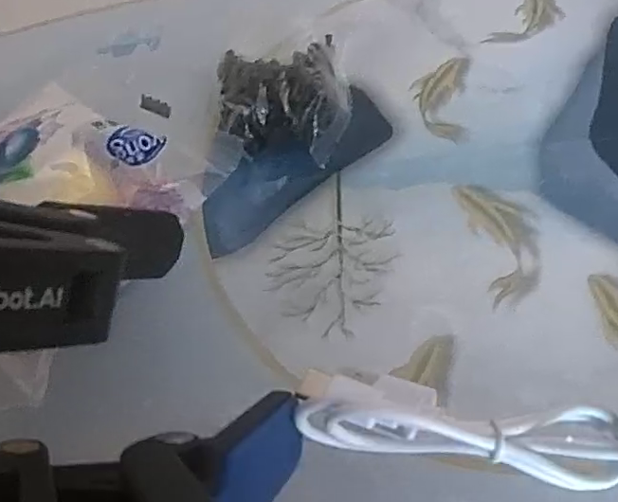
Tell me which of the surface at (x=108, y=402) and the surface at (x=100, y=62) is more distant from the lens.
Answer:
the surface at (x=100, y=62)
Given 8.7 centimetres, is the surface at (x=306, y=484) nearer the camera than that? (yes/no)
Answer:
no
What's the camera's distance to the surface at (x=26, y=85), in cm?
Answer:
roughly 31 centimetres
How far does the surface at (x=369, y=167) lie from the point of view of this shot, in cm?
Answer:
roughly 24 centimetres
Compute the norm of the vector from the surface at (x=26, y=85) to the surface at (x=469, y=317). I need it in cm.
Answer:
roughly 23 centimetres
